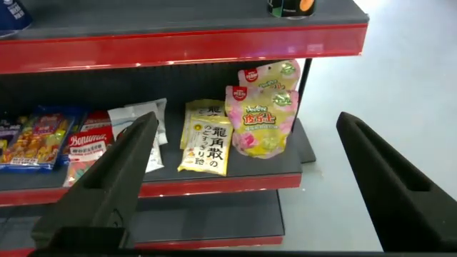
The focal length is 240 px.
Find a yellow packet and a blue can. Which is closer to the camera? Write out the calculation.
Yellow packet: pixel (205, 155), depth ≈ 65.5 cm
Blue can: pixel (15, 16), depth ≈ 30.0 cm
Compare the depths: 30.0 < 65.5
Answer: blue can
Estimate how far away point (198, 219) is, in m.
0.969
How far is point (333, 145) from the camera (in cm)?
131.0
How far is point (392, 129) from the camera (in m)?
1.381
